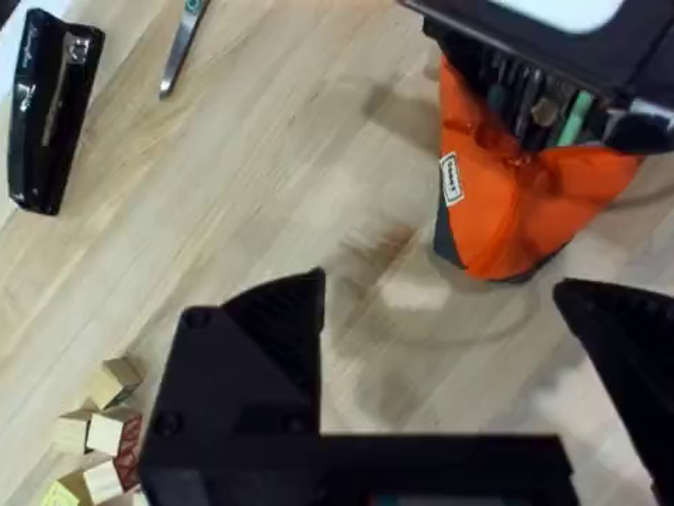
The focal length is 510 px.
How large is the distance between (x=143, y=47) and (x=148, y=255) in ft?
0.657

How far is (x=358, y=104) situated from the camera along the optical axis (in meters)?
0.441

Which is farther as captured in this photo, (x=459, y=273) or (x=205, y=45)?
(x=205, y=45)

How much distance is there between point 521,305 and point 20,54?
0.476 m

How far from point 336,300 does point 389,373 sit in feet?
0.242

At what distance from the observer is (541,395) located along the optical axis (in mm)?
393

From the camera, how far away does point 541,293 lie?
1.311ft

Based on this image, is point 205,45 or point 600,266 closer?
point 600,266

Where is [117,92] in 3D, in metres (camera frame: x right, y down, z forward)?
(-0.211, -0.154, 0.489)

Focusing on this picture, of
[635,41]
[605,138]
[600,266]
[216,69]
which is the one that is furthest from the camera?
[216,69]

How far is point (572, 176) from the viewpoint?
1.150ft

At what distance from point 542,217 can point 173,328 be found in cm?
31.9

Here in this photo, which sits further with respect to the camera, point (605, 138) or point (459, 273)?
point (459, 273)

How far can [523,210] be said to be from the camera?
33.6 centimetres

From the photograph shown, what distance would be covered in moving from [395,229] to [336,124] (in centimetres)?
10.6

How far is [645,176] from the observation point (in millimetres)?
394

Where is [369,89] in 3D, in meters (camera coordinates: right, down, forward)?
(0.028, -0.140, 0.441)

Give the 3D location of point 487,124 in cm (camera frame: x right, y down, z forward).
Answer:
(10.5, -8.9, 35.9)

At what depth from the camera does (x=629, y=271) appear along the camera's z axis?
15.34 inches

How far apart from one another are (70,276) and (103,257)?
38 mm

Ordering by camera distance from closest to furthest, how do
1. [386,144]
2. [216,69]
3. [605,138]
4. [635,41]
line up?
[635,41] → [605,138] → [386,144] → [216,69]

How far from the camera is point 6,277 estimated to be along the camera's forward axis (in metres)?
0.495

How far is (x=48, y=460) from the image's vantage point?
0.472 meters
